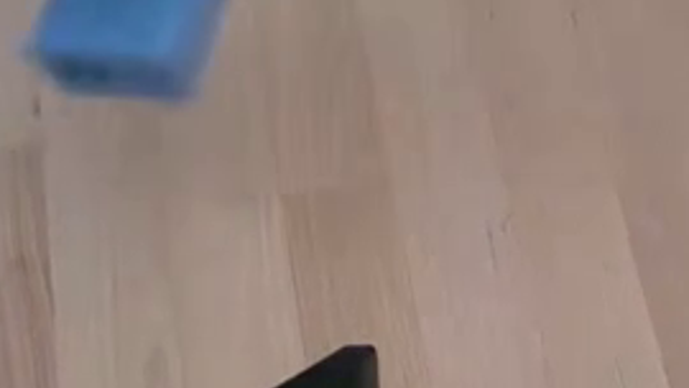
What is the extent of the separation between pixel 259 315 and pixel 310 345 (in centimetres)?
2.4

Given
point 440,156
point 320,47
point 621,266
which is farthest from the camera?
point 320,47

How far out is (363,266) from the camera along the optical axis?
34.7cm

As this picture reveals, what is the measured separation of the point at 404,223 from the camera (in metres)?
0.352

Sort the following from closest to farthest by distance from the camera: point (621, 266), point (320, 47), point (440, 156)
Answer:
point (621, 266) → point (440, 156) → point (320, 47)

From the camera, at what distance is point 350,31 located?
38.6cm

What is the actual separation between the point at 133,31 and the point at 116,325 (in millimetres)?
125

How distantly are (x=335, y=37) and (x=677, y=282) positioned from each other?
18.6cm

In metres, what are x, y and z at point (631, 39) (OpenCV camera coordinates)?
(0.132, -0.072, 0.370)

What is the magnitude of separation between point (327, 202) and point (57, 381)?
125mm

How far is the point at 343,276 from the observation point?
347mm

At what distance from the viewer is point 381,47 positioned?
382 mm

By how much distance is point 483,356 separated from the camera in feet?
1.077

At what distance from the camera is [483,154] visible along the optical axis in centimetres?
35.9

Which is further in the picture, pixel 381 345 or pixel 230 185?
pixel 230 185

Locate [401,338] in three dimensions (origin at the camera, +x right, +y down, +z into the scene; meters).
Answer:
(0.024, 0.058, 0.335)

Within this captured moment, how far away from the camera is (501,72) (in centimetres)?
37.1

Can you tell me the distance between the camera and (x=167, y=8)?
0.285 meters

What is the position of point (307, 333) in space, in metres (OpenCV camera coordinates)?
(-0.014, 0.056, 0.341)

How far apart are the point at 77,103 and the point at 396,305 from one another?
0.164 m

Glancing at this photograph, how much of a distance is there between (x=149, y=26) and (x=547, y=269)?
0.573 ft

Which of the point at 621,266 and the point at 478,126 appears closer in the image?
the point at 621,266

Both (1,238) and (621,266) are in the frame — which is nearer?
(621,266)
